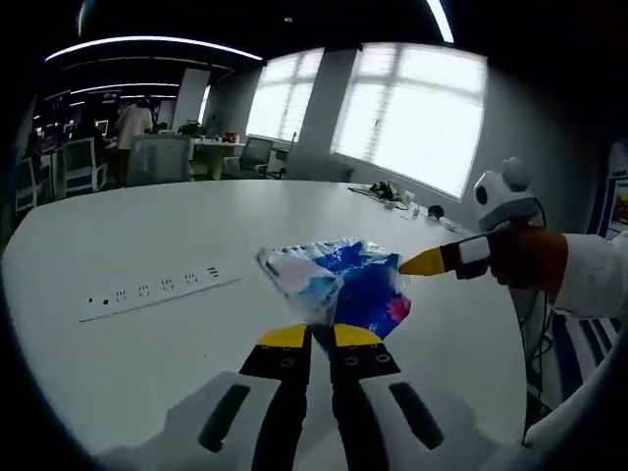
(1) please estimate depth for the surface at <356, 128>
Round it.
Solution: Its depth is about 8 ft.
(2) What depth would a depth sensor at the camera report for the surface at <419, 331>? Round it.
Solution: Maybe 1 ft.
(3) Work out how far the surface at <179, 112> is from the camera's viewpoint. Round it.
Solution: Roughly 12 ft from the viewpoint.
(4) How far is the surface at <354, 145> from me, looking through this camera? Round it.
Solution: Its depth is about 8 ft.
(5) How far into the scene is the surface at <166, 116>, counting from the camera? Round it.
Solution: It's roughly 12 ft from the lens.
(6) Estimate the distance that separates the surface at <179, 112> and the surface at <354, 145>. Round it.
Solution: I get 15 ft.
